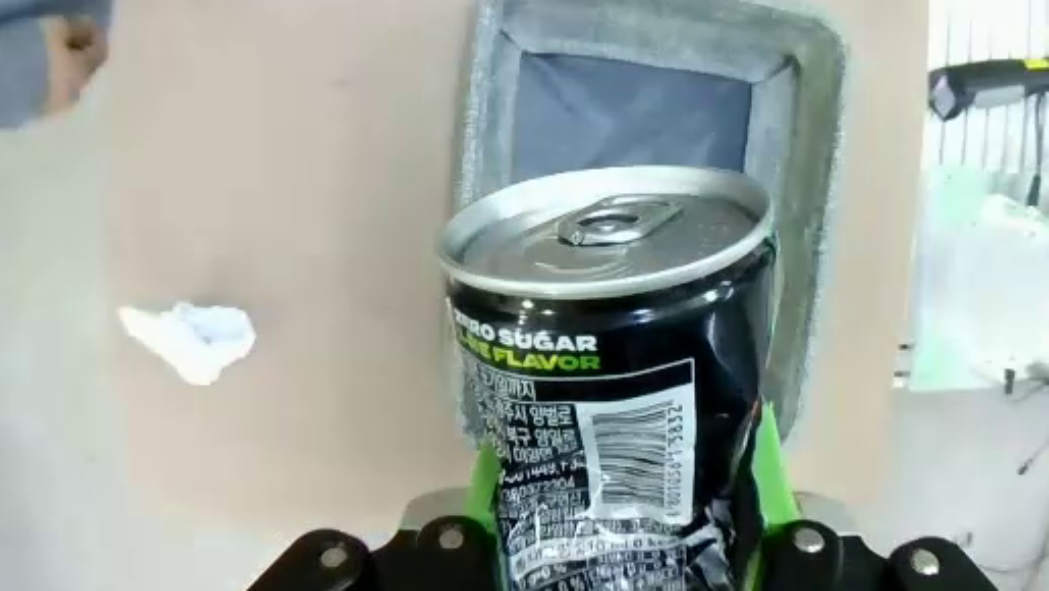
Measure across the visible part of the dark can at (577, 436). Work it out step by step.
Physical size ≈ 4.3 cm
Edges: (483, 436), (752, 436)
Apparent size = 752 - 483 = 269 px
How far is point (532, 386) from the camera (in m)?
0.105
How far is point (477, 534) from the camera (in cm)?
10.6
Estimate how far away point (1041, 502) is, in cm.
173.6
